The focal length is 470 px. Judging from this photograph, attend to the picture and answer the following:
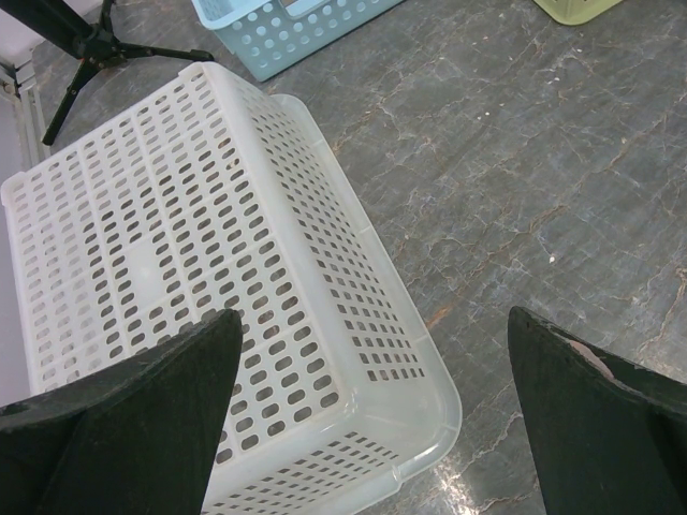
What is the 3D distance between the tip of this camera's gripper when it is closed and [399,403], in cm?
12.8

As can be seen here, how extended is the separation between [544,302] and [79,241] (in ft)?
1.037

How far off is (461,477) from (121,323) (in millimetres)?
232

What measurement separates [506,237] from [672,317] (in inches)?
4.61

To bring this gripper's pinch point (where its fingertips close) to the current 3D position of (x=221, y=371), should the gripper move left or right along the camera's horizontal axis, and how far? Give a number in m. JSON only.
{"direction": "left", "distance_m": 0.043}

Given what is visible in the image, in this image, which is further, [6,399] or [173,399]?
[6,399]

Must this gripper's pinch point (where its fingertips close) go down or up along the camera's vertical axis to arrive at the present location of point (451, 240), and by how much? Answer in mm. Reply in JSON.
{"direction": "up", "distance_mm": 31}

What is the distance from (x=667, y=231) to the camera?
0.295 m

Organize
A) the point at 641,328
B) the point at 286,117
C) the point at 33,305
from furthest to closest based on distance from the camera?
1. the point at 286,117
2. the point at 33,305
3. the point at 641,328

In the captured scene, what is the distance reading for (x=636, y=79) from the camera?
33.5 cm

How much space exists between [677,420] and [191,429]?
9.8cm

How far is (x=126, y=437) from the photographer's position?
0.273 ft

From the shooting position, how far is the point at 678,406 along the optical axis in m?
0.068

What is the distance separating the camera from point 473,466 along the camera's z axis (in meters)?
0.290

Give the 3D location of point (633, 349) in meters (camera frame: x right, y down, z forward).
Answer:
(0.185, 0.058, 0.280)

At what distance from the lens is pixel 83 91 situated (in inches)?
21.09

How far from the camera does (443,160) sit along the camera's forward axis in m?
0.366

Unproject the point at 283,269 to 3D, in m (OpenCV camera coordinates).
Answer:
(-0.033, 0.007, 0.266)

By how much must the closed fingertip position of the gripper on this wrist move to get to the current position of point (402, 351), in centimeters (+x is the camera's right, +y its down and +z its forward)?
(2.9, 4.1, 14.8)

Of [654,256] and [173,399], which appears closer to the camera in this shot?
[173,399]

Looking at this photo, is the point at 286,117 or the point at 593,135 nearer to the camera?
the point at 593,135

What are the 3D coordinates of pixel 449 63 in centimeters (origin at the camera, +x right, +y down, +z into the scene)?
(9.2, -16.7, 39.4)

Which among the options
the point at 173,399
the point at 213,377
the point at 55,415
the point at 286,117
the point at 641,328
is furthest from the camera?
the point at 286,117

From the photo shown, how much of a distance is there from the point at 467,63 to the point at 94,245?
31.9 centimetres

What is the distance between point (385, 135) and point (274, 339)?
216mm

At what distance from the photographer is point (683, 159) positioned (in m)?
0.306

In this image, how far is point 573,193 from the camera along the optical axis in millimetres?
324
